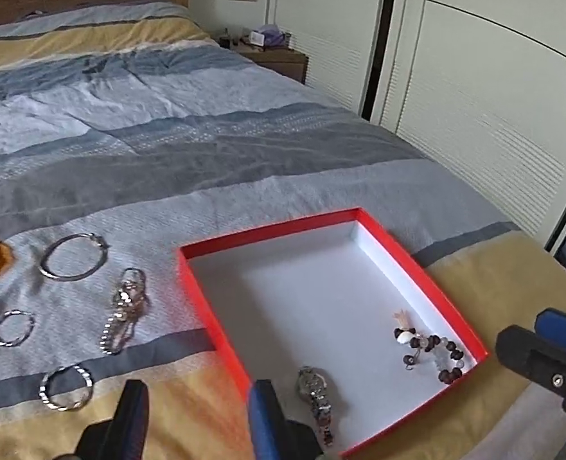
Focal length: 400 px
> Guess how far the bed located at (141, 144) is from the lens.
1: 54.8 centimeters
2: 22.3 centimeters
3: 34.9 centimeters
1
> Guess how far the red box located at (412, 271) is from the lens.
1: 122.6 centimeters
2: 82.1 centimeters
3: 36.8 centimeters
4: 55.0 centimeters
3
> Guess how far the point at (442, 128) is from the lens.
1: 133.6 centimeters
2: 65.6 centimeters
1
> Guess how far the wristwatch located at (317, 398) is from the lens.
1: 27.2 centimeters
2: 9.3 centimeters
3: 5.4 centimeters
4: 15.9 centimeters
1
> Guess how far the point at (446, 357) is from the lens.
1: 19.8 centimeters
2: 32.3 centimeters
3: 52.8 centimeters
2
> Guess how far the point at (160, 124) is from the lens.
1: 61.6 centimeters
2: 37.9 centimeters
3: 100.1 centimeters
4: 162.7 centimeters
1
